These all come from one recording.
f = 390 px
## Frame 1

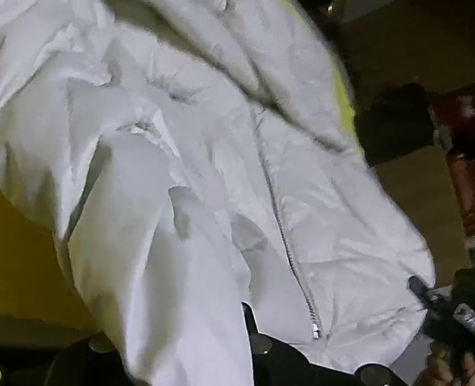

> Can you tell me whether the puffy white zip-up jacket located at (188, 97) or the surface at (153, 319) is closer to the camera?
surface at (153, 319)
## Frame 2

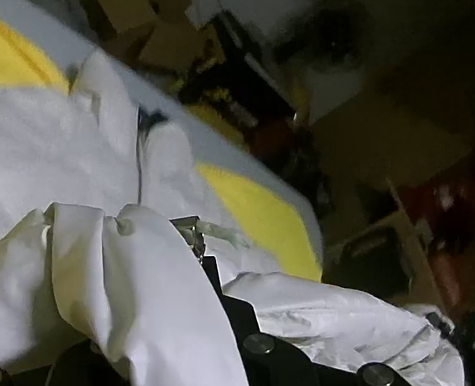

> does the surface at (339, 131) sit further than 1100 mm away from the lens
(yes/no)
yes
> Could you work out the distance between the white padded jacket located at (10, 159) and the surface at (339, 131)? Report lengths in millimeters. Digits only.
2585
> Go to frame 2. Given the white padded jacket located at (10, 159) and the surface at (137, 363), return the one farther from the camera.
white padded jacket located at (10, 159)
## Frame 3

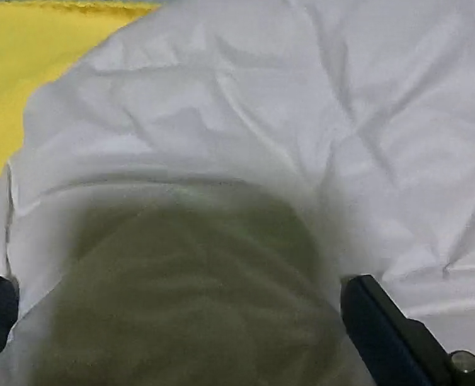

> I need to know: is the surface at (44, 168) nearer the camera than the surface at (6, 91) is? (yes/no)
yes
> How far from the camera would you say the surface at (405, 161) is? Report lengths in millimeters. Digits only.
151
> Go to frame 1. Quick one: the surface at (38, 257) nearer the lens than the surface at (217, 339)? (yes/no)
no
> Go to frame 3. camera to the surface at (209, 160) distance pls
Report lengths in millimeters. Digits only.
153
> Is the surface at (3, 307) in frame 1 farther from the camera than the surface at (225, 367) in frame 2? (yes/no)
yes
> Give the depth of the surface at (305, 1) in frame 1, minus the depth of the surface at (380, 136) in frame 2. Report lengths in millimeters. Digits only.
-560
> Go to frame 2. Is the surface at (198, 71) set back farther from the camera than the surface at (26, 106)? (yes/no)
yes
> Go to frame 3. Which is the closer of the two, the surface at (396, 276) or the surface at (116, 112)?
surface at (396, 276)
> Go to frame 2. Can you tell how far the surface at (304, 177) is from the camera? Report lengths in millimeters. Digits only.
2417
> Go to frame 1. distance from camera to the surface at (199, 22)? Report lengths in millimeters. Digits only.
272
